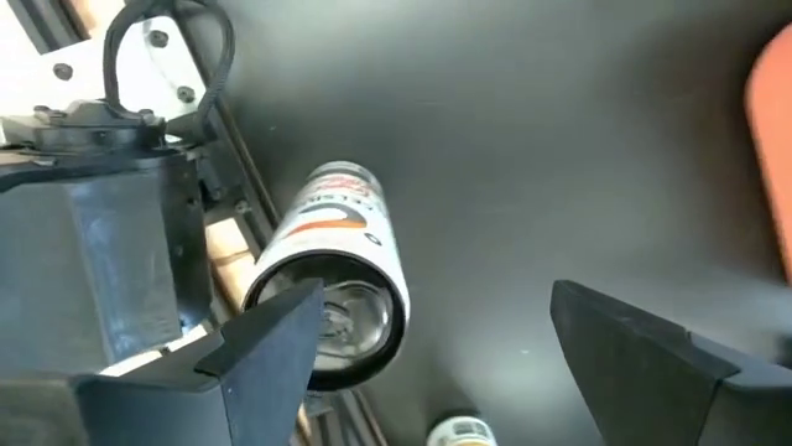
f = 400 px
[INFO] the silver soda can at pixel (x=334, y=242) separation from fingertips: 43 mm
